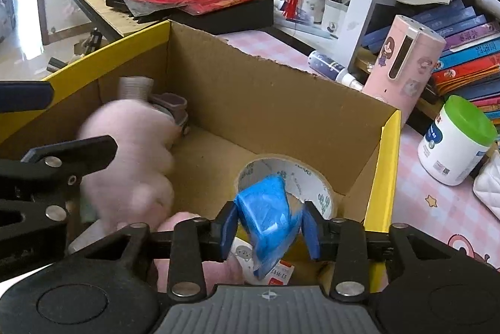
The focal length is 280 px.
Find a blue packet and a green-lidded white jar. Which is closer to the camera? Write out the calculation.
Blue packet: pixel (270, 218), depth ≈ 12.8 cm
Green-lidded white jar: pixel (456, 143), depth ≈ 29.6 cm
Comparison: 12.8 < 29.6
Closer to the camera: blue packet
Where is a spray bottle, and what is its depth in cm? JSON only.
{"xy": [330, 70], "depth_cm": 45.7}
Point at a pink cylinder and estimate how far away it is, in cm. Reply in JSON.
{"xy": [401, 61], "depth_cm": 32.4}
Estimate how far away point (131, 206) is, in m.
0.163
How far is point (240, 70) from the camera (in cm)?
24.2
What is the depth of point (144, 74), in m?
0.249
